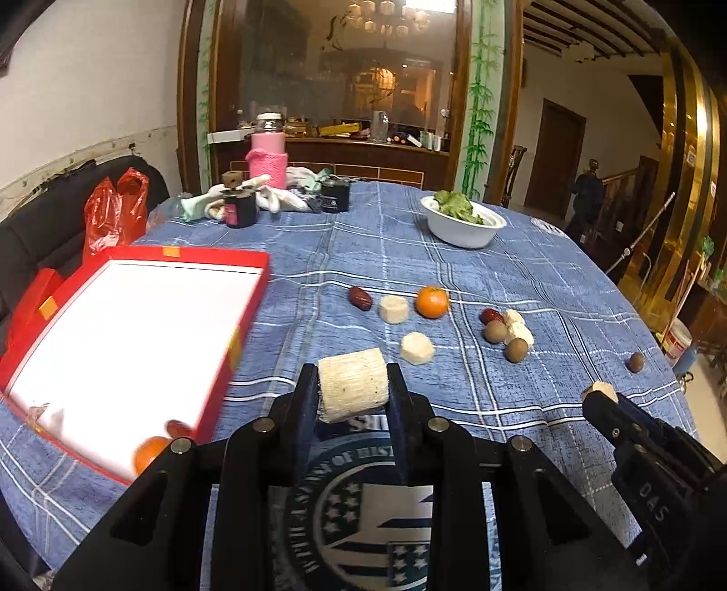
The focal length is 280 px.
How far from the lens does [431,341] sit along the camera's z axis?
9.62 inches

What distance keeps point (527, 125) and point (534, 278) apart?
4889mm

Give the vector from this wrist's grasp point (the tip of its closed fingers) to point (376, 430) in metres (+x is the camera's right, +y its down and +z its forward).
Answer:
(0.018, 0.052, 0.038)

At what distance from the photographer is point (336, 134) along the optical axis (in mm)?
1158

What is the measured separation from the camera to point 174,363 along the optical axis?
189 mm

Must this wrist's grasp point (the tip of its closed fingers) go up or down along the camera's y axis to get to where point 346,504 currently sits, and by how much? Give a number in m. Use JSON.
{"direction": "down", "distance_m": 0.080}

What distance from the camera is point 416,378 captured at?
0.207 m

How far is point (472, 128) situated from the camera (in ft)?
3.574

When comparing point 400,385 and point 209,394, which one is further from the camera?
point 209,394

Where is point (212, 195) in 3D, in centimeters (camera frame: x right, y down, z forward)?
(-23.4, -17.6, 41.7)

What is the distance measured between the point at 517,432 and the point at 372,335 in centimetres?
14.6

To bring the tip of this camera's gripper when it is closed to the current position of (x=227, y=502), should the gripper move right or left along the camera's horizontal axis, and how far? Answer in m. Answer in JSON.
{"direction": "left", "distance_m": 0.027}

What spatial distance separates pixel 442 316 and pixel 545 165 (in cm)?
517.1

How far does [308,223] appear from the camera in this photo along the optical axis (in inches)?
17.10

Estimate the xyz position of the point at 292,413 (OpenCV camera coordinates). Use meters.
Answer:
(-0.019, 0.038, 0.086)

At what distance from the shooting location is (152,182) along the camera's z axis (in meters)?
1.076

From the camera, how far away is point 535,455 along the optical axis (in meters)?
0.055

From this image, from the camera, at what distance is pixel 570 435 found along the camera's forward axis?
152 millimetres

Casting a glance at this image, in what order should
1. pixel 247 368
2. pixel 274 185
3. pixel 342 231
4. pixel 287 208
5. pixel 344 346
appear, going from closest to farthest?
pixel 247 368, pixel 344 346, pixel 342 231, pixel 287 208, pixel 274 185

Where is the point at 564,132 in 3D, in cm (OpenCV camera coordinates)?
(370.0, -284.6, 311.6)

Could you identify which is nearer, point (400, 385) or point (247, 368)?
point (400, 385)

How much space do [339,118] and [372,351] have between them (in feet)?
4.681

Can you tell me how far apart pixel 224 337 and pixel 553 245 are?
624 mm

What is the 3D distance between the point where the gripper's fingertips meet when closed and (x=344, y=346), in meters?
0.094

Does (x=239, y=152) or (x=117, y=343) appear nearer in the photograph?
(x=117, y=343)

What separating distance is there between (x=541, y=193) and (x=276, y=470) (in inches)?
210.66

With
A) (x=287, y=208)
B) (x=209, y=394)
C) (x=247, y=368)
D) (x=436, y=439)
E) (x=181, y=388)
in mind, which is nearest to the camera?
(x=436, y=439)
